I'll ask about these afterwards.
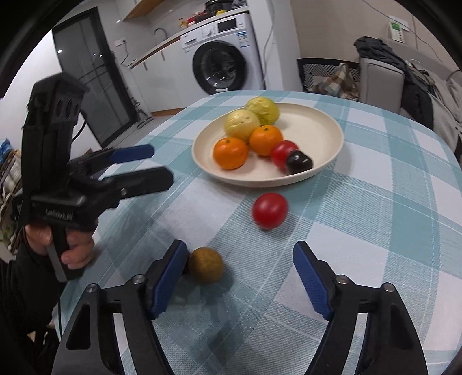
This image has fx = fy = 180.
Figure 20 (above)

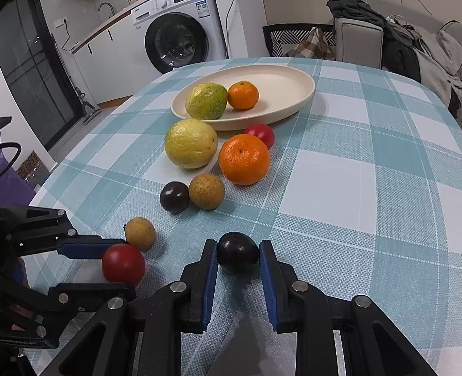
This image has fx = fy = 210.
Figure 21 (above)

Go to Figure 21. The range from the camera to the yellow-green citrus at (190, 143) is 172 mm.
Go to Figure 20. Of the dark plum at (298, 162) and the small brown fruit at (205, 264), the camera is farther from the dark plum.
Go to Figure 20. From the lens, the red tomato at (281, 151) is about 173 mm away.
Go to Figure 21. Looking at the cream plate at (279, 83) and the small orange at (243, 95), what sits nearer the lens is the small orange.
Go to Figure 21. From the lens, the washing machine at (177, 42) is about 1230 mm away.
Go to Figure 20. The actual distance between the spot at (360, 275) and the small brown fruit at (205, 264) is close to 120 mm.
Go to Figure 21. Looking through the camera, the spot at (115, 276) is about 114 mm away.
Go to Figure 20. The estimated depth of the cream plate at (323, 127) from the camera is 216 mm.
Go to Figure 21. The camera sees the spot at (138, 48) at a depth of 1229 mm.
